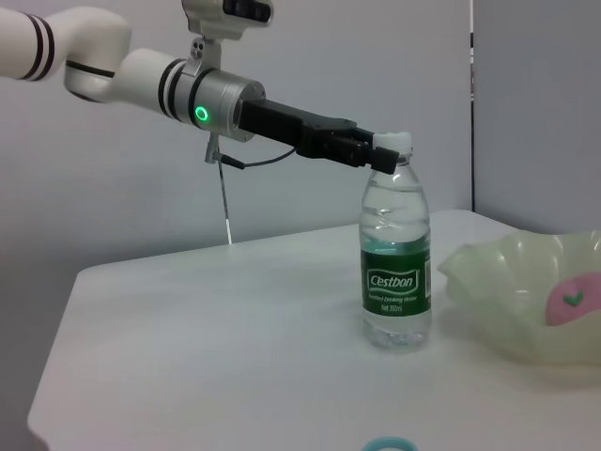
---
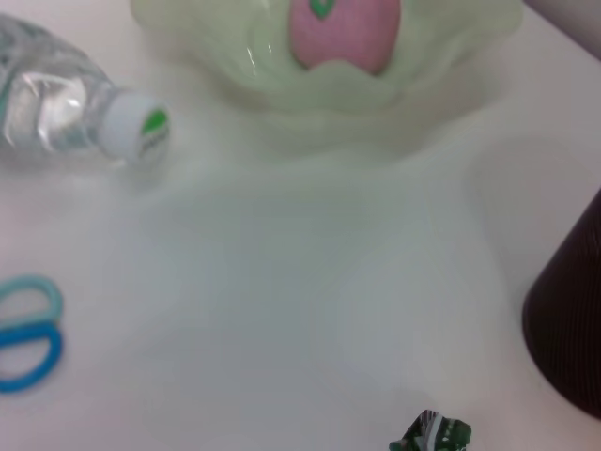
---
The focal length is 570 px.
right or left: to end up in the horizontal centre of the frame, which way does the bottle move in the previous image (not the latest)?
left
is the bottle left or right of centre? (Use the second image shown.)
left
